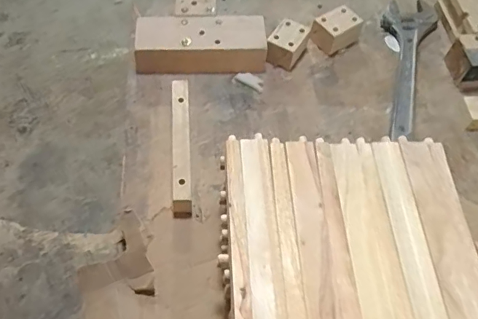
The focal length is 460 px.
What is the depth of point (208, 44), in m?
0.812
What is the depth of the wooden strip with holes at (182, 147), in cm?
73.4
